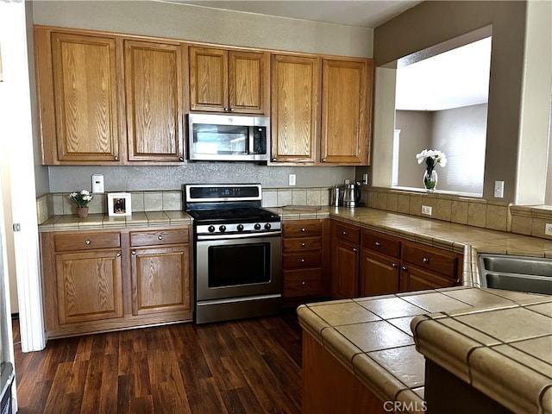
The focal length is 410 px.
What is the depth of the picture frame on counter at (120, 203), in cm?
337.1
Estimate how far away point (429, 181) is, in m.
3.412
